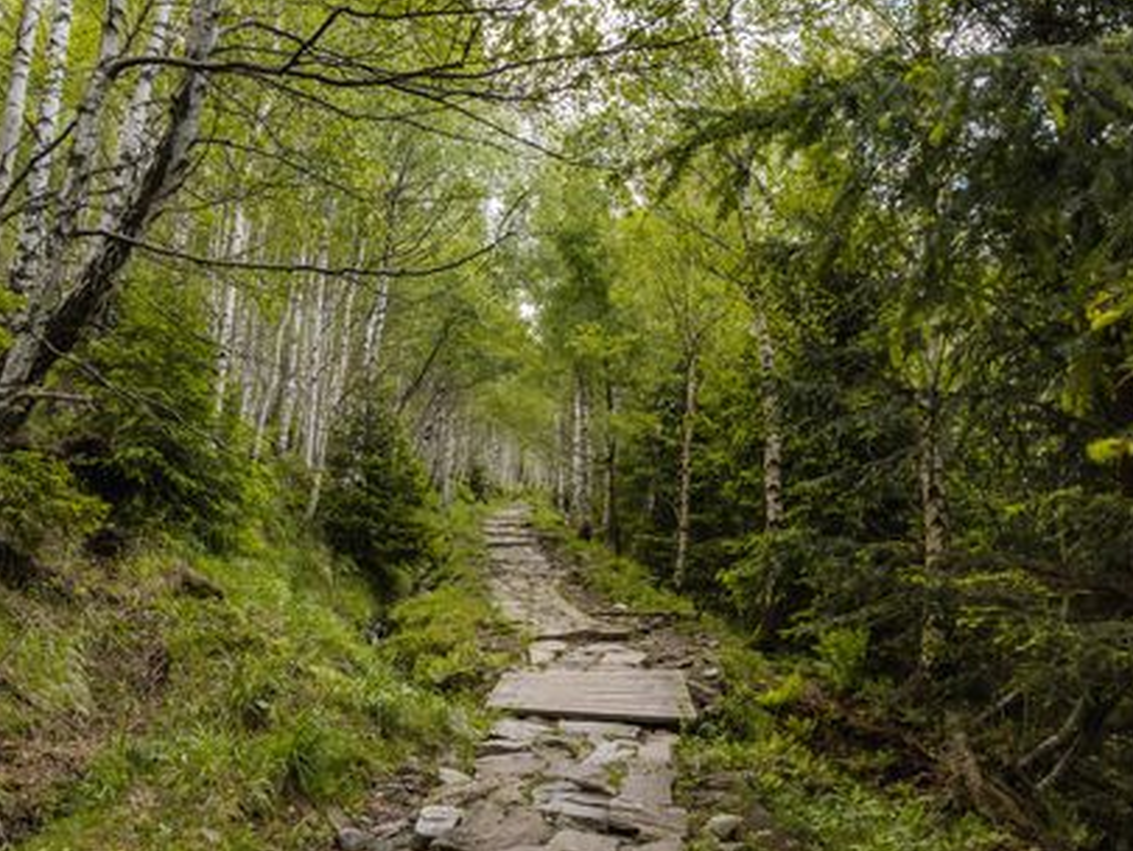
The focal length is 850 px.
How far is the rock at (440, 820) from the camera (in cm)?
540.4
